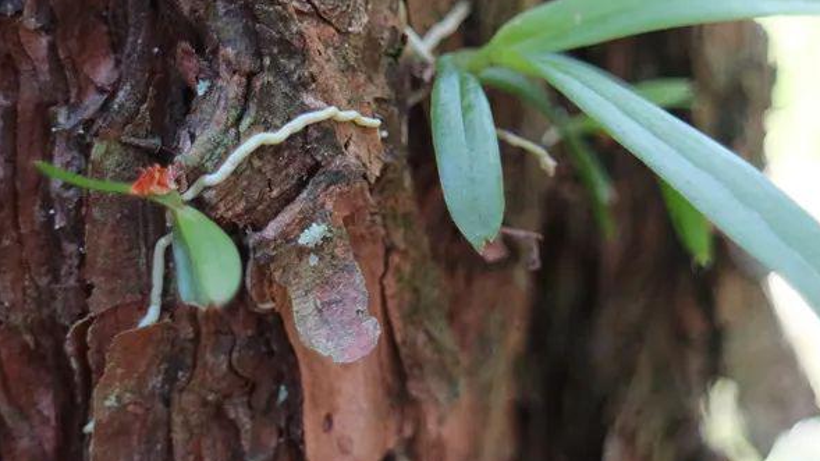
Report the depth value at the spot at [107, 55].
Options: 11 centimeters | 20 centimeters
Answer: 20 centimeters
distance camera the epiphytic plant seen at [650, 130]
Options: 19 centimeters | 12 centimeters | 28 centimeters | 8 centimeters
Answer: 19 centimeters
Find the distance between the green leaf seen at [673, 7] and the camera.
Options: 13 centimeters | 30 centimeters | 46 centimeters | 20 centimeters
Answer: 20 centimeters
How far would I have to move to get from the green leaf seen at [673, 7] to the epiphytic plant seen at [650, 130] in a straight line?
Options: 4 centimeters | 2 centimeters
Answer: 2 centimeters
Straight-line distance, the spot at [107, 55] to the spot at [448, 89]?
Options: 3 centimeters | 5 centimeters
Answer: 5 centimeters
